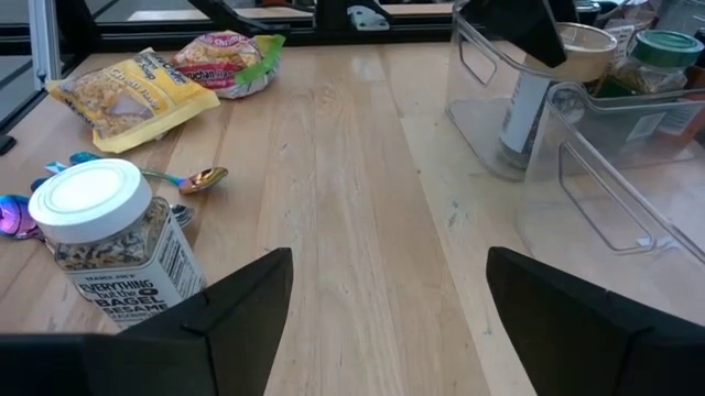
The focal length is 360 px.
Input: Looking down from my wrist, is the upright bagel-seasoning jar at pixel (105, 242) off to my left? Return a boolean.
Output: true
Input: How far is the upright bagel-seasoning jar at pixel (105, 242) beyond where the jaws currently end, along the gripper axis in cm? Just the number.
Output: 4.6
